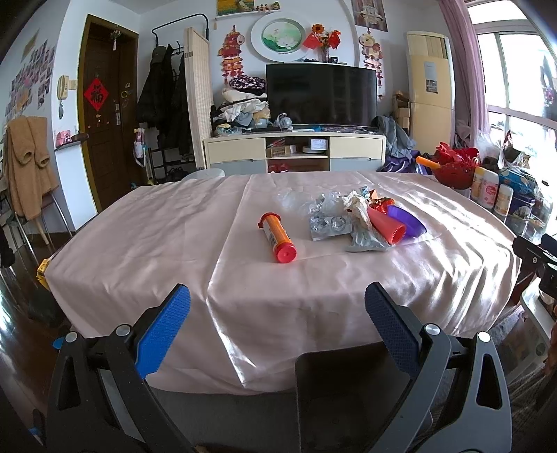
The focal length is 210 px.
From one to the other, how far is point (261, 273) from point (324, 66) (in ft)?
6.99

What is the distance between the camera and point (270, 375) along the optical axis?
0.952 ft

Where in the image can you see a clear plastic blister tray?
(329, 227)

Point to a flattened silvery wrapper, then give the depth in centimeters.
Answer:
(366, 240), 28.0 centimeters

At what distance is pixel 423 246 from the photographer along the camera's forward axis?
275 mm

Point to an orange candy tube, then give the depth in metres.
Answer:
(277, 238), 0.276 metres

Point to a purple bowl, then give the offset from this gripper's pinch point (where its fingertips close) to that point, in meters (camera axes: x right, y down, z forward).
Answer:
[407, 221], offset (0.192, -0.039, 0.149)

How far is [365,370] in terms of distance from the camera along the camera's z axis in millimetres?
257

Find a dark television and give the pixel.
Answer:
(320,94)

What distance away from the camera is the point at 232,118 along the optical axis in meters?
1.67

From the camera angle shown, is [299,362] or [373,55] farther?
[373,55]

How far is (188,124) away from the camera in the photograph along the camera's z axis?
5.617ft

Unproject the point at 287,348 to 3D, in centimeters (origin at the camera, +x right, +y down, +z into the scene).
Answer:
(1.2, 17.5, 26.7)

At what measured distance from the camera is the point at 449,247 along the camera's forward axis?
0.864 feet

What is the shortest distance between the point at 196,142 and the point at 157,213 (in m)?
1.30

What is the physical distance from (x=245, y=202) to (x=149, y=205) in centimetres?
27.3

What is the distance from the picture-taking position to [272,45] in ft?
5.20

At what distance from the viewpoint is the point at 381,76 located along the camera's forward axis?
1680 millimetres

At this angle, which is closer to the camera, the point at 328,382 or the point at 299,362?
the point at 328,382

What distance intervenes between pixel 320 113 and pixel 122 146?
2.17 metres

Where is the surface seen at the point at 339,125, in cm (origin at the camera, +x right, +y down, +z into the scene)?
(57.7, -94.5, 184.0)

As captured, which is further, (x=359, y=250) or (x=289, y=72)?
(x=289, y=72)

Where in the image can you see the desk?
[174,244]
